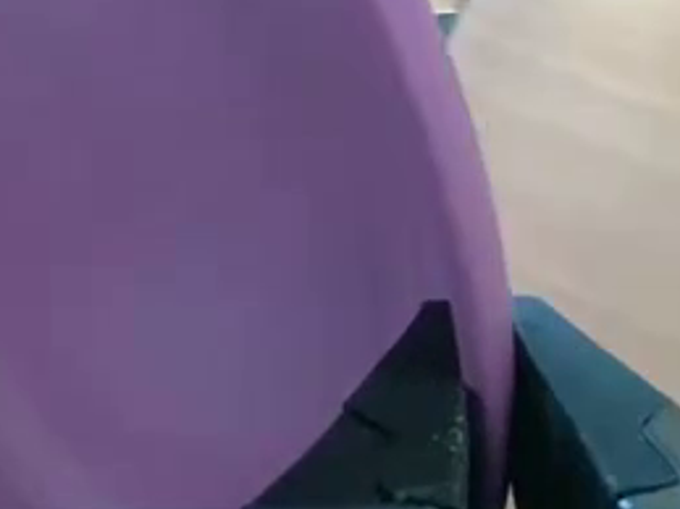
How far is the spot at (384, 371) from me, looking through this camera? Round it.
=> ~3 in
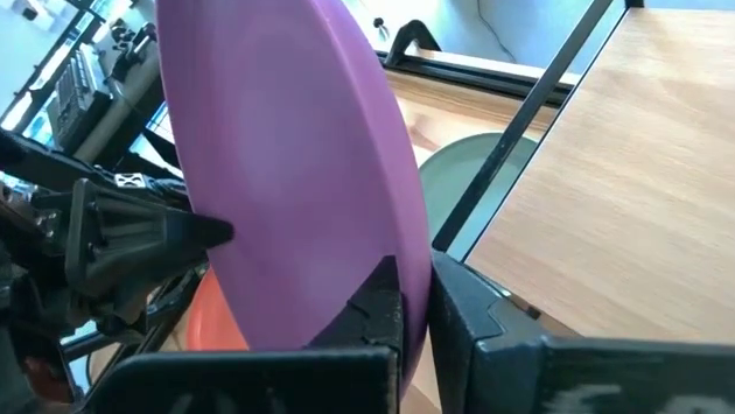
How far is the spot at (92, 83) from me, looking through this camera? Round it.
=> ~31 in
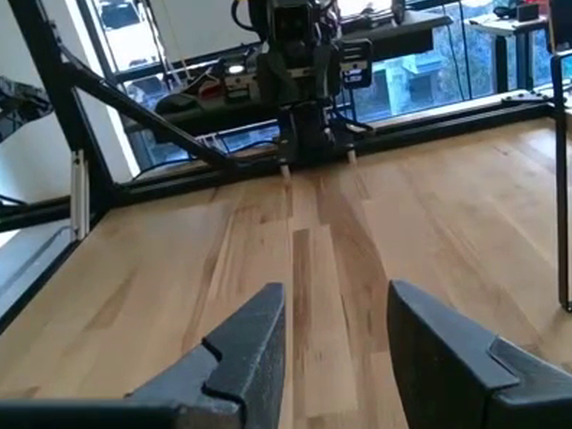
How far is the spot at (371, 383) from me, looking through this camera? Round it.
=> ~13 in
